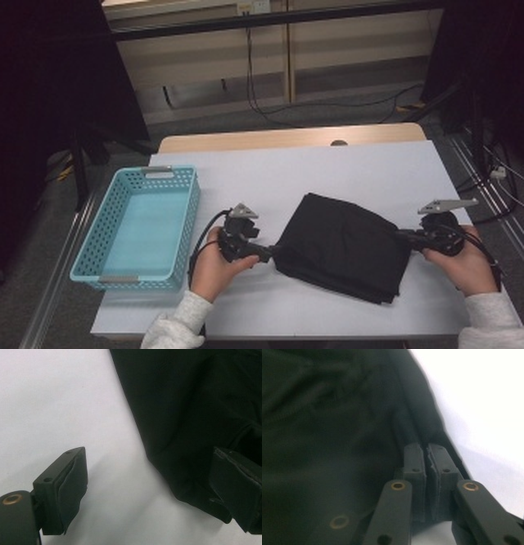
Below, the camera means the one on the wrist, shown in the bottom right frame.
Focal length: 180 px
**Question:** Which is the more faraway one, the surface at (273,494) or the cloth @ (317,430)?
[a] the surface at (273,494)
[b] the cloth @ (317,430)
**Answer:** b

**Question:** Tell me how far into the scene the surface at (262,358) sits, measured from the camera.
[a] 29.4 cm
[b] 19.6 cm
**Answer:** b

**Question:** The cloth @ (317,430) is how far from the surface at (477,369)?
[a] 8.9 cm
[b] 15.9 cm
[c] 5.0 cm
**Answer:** b

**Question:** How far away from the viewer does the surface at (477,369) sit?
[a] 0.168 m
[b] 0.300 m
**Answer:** a

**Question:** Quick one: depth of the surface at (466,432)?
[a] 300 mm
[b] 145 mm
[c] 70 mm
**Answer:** b

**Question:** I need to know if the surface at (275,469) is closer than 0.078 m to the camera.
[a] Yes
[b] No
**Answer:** b

